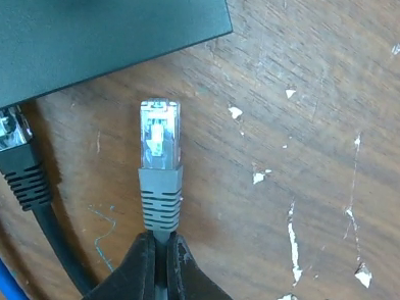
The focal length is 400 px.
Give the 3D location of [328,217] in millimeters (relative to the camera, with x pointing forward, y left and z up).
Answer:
(158, -49, -27)

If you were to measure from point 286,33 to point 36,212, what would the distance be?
4.02 inches

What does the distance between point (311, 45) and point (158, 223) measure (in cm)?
7.8

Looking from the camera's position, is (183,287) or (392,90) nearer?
(183,287)

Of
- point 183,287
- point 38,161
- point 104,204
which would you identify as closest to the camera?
point 183,287

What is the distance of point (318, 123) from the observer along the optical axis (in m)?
0.148

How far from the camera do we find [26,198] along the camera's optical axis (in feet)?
0.409

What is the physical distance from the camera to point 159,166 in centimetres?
12.6

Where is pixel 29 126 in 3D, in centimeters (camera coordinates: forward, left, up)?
(13.3, 5.8, 0.8)

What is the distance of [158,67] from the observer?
13.5 centimetres

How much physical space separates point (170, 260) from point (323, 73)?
83mm

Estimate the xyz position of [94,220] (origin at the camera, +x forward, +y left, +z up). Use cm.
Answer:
(14.5, 3.9, -2.6)

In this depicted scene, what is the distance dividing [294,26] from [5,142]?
9.9 cm

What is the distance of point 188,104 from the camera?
0.140m

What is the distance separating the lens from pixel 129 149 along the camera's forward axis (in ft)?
0.460

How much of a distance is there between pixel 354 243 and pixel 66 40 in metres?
0.130

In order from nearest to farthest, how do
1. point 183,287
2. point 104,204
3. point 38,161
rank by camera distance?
point 183,287 → point 38,161 → point 104,204

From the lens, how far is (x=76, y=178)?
0.460 feet

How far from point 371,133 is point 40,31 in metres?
0.116

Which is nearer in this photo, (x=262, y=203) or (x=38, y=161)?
(x=38, y=161)

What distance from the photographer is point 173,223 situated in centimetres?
13.2

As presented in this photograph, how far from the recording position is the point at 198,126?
0.142 meters

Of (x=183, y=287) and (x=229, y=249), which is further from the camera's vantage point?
(x=229, y=249)
